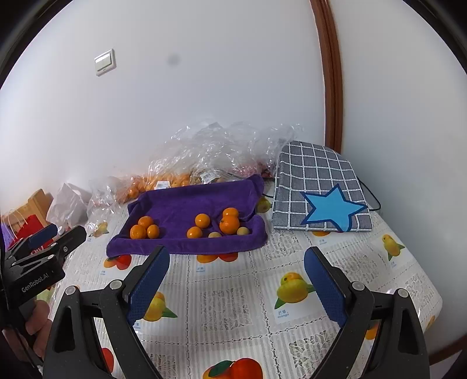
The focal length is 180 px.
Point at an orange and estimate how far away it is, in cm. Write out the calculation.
Location: (229, 225)
Edges: (220, 221), (238, 228)
Span in the image = √((238 − 220)² + (228 − 221)²) = 19 px
Actual span ≈ 3.9 cm
Distance from the camera = focal length × actual span / span in the image = 180 × 3.9 / 19 = 36.9 cm
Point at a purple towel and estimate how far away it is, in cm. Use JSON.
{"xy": [174, 208], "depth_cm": 48.0}
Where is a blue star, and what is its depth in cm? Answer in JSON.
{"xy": [331, 207], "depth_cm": 37.4}
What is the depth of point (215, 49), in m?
0.434
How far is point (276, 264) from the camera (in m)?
0.307
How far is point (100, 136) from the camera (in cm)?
51.8
